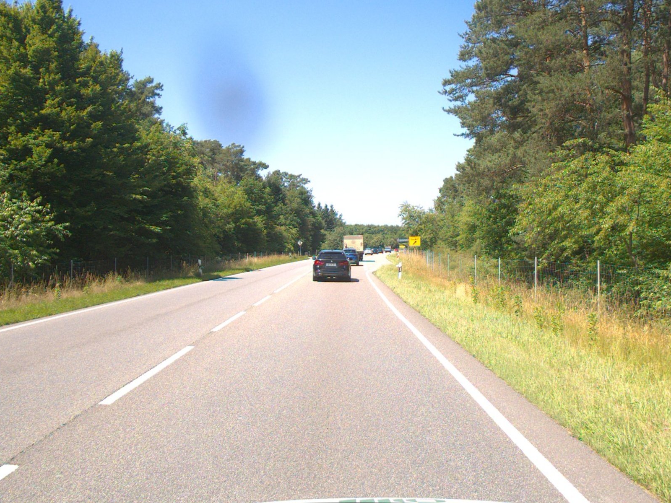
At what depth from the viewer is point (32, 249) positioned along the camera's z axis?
23850mm

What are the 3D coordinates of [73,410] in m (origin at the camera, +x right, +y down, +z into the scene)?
(-2.49, 1.44, 6.53)

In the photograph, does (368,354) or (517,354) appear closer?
(517,354)

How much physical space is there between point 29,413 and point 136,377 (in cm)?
172

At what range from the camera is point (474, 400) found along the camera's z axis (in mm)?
6980

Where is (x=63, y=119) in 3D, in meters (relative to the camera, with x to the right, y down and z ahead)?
(-11.38, -5.30, 28.76)

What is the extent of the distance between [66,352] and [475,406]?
6.28 m

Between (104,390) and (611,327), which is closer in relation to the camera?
(104,390)

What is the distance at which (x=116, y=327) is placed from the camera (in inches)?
522

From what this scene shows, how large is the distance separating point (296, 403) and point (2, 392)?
3145mm

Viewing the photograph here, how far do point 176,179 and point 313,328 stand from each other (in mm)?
32257

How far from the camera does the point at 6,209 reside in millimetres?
22224

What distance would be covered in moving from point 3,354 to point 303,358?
14.4 ft

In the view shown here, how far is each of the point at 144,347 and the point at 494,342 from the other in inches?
211

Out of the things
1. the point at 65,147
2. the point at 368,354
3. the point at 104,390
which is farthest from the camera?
the point at 65,147

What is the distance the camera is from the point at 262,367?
884 cm

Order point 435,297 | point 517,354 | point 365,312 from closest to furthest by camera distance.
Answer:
point 517,354, point 365,312, point 435,297

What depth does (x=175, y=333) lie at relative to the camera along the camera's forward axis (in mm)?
12259

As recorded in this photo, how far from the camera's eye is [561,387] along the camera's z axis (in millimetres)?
7010

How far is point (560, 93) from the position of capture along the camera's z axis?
2671cm

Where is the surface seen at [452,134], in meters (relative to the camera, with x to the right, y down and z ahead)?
(8.15, -7.76, 46.98)

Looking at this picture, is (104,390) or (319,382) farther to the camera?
(319,382)

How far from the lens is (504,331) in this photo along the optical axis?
12.1 m
